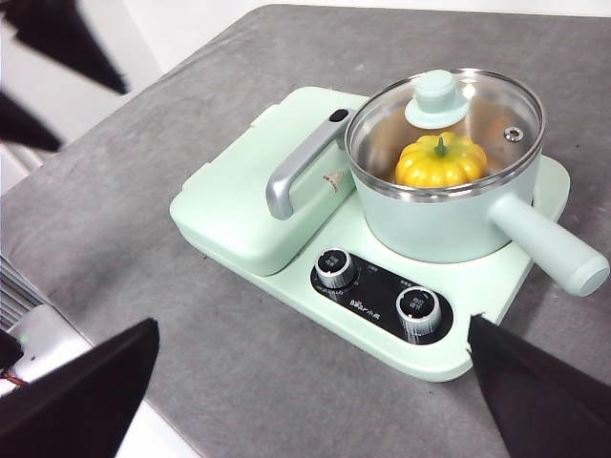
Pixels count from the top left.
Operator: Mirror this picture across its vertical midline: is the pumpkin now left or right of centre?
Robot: Left.
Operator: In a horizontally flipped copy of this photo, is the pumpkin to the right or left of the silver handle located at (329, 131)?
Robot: Left.
